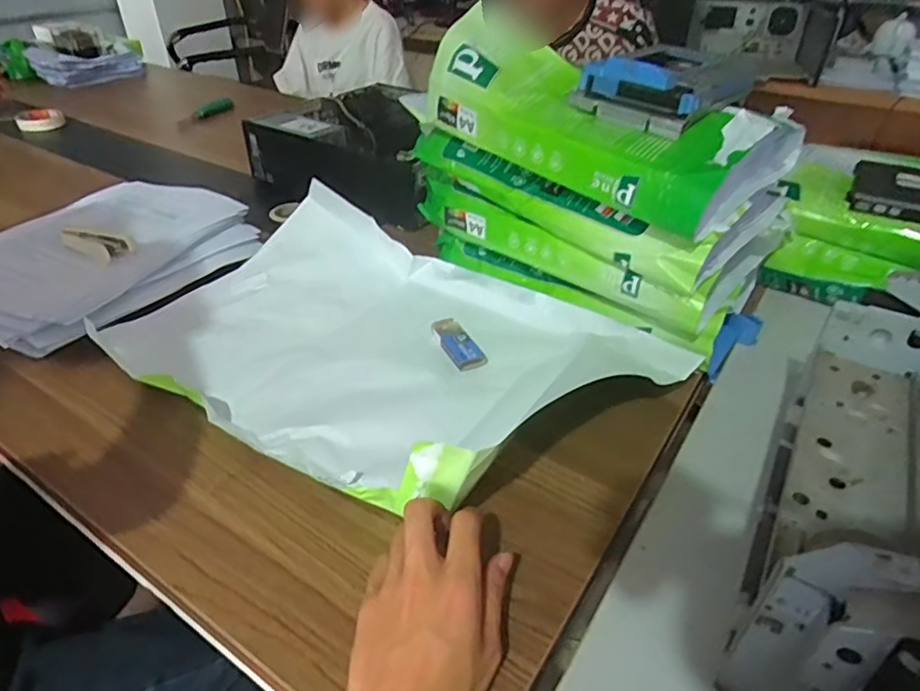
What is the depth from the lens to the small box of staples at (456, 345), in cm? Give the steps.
Opposite edges: (438, 320), (476, 368)
True span across the line of sight ≈ 6.5 cm
Span in the image = √((476 - 438)² + (368 - 320)²) = 61 px
Focal length ≈ 590 px
Depth = focal length × true span / span in the image = 590 × 6.5 / 61 = 62.9 cm
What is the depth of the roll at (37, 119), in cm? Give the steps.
Opposite edges: (16, 123), (65, 117)
True span across the line of sight ≈ 11.0 cm
Span in the image = √((65 - 16)² + (123 - 117)²) = 49 px
Depth = focal length × true span / span in the image = 590 × 11.0 / 49 = 132.4 cm
